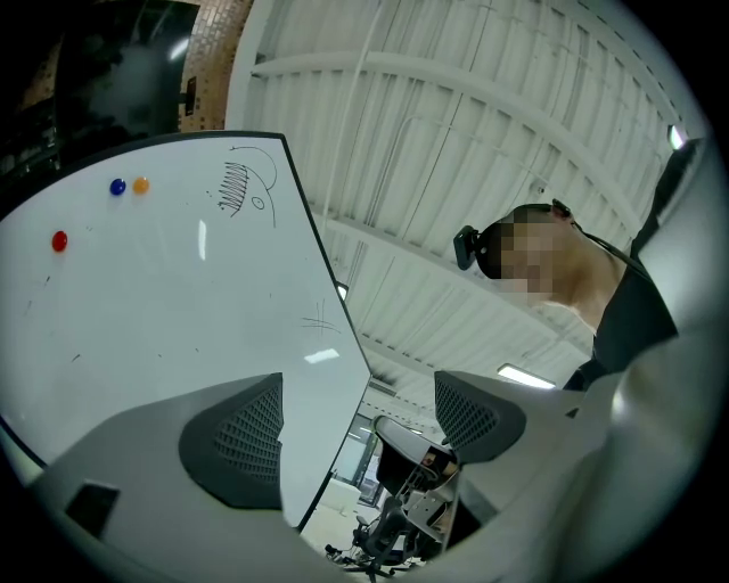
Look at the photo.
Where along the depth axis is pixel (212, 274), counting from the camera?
275 mm or so.

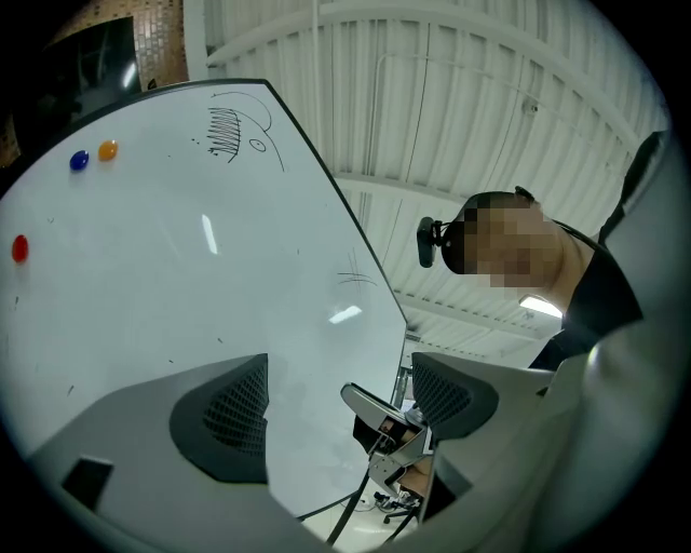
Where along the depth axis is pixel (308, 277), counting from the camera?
330 mm or so.

